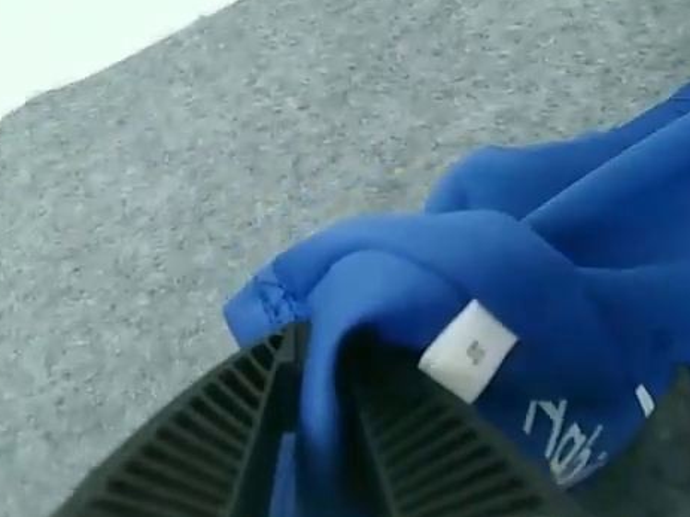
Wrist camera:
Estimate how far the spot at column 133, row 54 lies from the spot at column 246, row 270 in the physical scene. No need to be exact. 18 cm
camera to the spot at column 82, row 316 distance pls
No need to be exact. 31 cm
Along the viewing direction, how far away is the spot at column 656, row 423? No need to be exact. 21 cm
